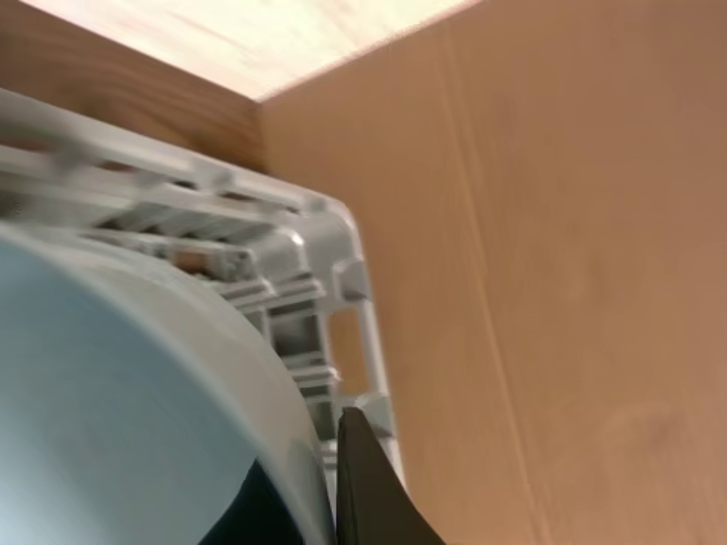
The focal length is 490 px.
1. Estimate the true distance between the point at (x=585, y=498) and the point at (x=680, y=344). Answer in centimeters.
Best guess: 12.4 cm.
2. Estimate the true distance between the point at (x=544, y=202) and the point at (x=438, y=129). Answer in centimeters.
Best guess: 9.7 cm.
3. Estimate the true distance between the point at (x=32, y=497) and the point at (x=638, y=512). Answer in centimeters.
Best guess: 35.8 cm.
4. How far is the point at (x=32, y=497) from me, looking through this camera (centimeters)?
The camera is 12.3 cm from the point at (x=32, y=497).
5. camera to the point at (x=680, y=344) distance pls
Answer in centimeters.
About 32.2 cm.
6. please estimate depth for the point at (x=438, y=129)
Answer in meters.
Close to 0.383 m.
